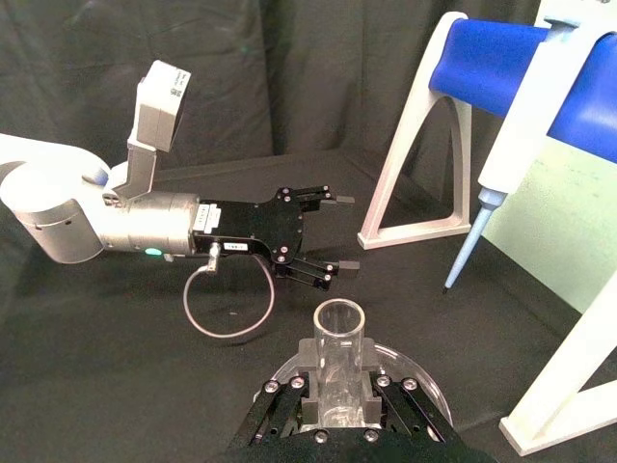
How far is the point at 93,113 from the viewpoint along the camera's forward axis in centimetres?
65.4

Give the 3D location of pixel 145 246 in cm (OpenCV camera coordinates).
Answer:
(-14.2, 1.2, 33.0)

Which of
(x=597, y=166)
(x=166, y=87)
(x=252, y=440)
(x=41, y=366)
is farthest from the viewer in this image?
(x=597, y=166)

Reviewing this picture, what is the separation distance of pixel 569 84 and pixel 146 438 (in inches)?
15.69

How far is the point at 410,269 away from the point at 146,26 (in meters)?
0.55

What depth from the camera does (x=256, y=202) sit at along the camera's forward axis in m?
0.62

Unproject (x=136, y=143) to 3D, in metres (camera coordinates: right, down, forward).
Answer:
(-0.113, -0.059, 0.250)

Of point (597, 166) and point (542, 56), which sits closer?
point (542, 56)

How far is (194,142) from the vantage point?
716 millimetres

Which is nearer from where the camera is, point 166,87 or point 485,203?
point 166,87

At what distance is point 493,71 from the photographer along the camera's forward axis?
1.072 feet

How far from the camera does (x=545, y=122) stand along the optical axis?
0.26 meters

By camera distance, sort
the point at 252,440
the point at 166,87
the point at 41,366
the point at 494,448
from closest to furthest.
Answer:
the point at 252,440, the point at 166,87, the point at 494,448, the point at 41,366

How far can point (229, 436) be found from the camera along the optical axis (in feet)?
0.97

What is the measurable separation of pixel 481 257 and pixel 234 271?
317 mm

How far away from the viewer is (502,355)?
369mm

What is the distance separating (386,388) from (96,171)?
12.98 inches

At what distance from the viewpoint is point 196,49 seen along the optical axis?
62.9 centimetres

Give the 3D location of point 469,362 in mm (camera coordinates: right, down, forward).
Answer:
(156, 125, 364)

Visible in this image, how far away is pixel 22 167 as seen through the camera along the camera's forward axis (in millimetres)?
315

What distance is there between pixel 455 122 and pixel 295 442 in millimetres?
433

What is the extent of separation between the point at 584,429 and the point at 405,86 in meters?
0.63

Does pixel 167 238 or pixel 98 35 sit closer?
pixel 167 238
